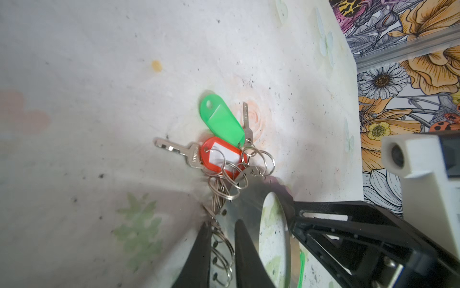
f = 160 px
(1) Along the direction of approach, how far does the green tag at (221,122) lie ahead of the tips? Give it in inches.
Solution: For the fingertips to be even with the green tag at (221,122), the arm must advance 2.0 in.
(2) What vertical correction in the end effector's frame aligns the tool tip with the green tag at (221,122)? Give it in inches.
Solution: The up/down offset of the green tag at (221,122) from the tool axis, in the gripper's frame, is 1.7 in up.
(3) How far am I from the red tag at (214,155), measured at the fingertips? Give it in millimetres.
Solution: The gap from the gripper tips to the red tag at (214,155) is around 44 mm.
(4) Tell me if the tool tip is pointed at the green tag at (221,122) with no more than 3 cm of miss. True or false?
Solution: false
